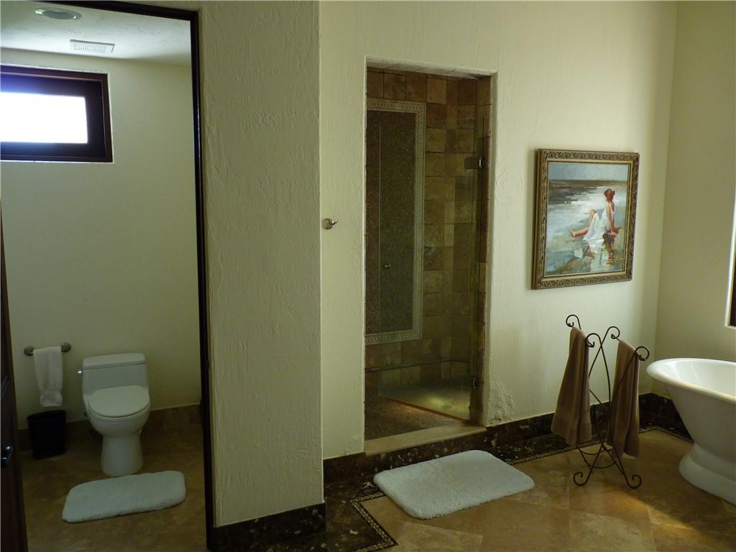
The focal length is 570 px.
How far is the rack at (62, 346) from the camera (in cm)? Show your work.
Edge pixels: (23, 352), (71, 347)
True size: about 32.0 cm
Size in pixels = sqrt((71 - 23)^2 + (352 - 347)^2) = 48 px
Distance = focal length * true size / size in pixels = 570 * 32.0 / 48 = 380.0 cm
